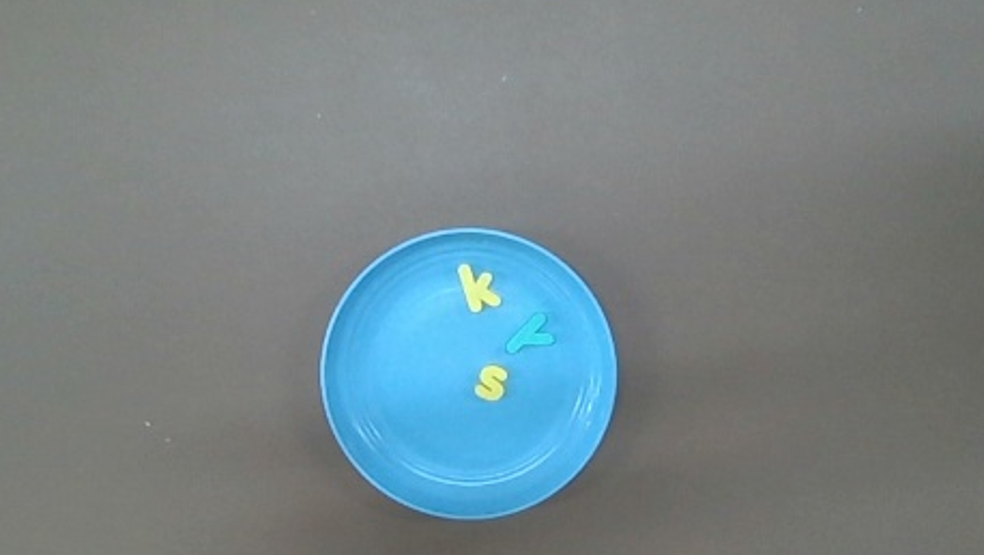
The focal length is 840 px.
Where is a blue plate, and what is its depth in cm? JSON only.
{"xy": [471, 351], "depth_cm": 57.0}
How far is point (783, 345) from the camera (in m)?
0.576
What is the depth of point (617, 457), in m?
0.589
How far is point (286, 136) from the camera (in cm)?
55.4
